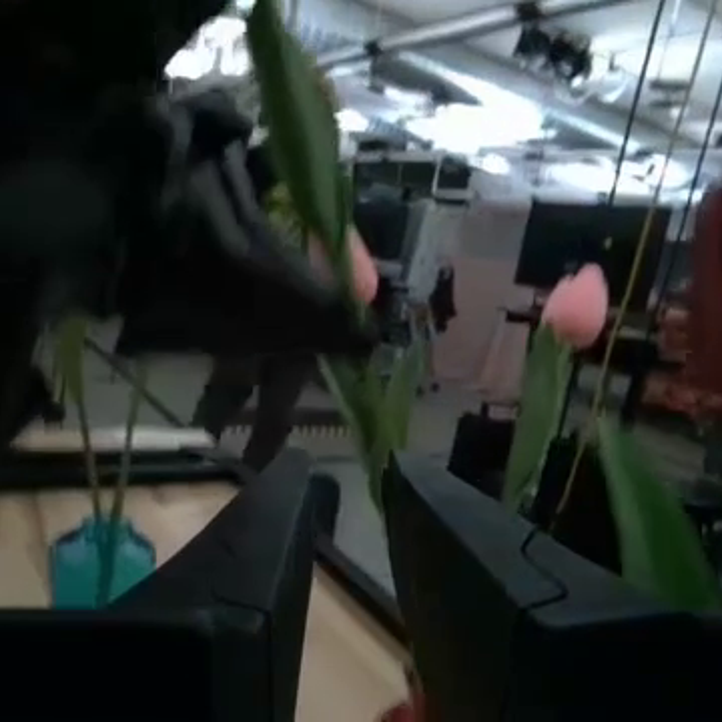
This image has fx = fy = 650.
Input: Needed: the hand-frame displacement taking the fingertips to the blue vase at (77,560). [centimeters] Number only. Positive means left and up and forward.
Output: (15.1, -21.4, 25.8)
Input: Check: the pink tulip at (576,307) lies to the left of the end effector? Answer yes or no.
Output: No
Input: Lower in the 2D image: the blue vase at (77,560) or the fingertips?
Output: The blue vase at (77,560)
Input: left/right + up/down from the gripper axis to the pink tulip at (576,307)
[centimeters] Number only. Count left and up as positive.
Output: (-14.3, -3.8)
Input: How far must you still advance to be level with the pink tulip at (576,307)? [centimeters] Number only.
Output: 24.3
